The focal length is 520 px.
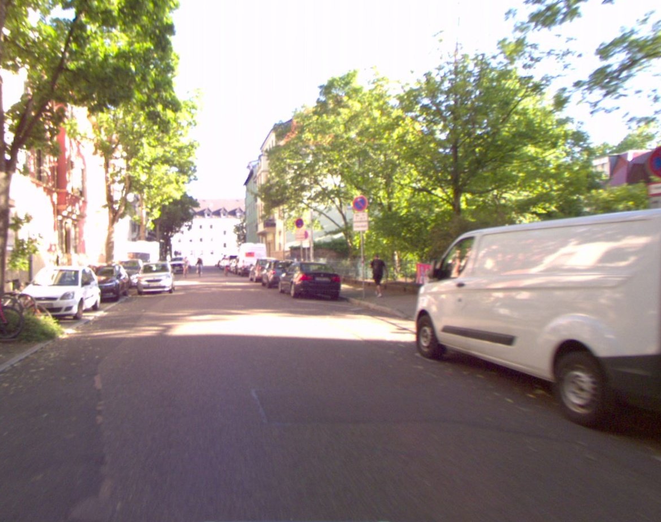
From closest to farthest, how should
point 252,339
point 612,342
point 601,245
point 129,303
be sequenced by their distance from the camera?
point 612,342, point 601,245, point 252,339, point 129,303

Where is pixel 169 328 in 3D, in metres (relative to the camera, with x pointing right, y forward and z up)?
(-3.95, 11.87, -1.63)

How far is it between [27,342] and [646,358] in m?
9.53

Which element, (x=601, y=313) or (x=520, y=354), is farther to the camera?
(x=520, y=354)

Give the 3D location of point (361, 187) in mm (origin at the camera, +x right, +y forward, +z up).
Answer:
(1063, 25705, 3514)

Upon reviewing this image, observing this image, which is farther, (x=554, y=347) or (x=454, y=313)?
(x=454, y=313)

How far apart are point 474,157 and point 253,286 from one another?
12977 millimetres

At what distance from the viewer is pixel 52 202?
2244 cm

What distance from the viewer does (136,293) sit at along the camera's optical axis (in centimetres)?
2364

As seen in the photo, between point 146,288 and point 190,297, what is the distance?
2.96 metres

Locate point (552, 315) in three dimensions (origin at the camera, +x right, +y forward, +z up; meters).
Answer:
(2.07, 5.79, -0.55)

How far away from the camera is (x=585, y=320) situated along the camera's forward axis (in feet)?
17.7

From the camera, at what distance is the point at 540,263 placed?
20.1 feet

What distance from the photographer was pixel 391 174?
69.6 feet

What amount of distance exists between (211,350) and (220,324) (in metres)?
3.39

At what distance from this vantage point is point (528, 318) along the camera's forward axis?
20.1 feet

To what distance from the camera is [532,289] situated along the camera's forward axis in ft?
20.1

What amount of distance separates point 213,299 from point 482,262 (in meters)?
14.1

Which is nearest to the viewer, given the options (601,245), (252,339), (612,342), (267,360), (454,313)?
(612,342)

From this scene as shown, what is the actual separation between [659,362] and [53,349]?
30.6 ft

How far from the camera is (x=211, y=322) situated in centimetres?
1295

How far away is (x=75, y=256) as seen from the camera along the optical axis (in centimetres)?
2660

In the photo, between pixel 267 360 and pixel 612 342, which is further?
pixel 267 360
